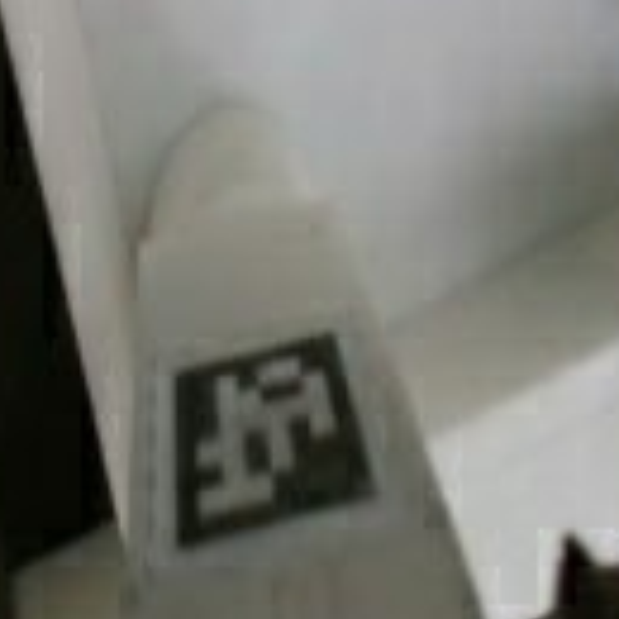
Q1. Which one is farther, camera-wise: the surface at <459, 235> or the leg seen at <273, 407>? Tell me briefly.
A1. Probably the surface at <459, 235>.

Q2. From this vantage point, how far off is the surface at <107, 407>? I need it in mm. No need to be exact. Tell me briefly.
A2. 123 millimetres or so.

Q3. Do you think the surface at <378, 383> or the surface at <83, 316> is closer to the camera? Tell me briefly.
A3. Closer: the surface at <378, 383>

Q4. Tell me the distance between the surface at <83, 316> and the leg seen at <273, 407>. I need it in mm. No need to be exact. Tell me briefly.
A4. Estimated: 45 millimetres.

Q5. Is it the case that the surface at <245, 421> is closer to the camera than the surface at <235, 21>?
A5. yes

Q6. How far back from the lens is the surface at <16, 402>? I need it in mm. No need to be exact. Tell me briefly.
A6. It's roughly 148 millimetres from the lens.

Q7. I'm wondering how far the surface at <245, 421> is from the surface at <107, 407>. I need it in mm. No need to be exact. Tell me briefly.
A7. It comes to 45 millimetres.

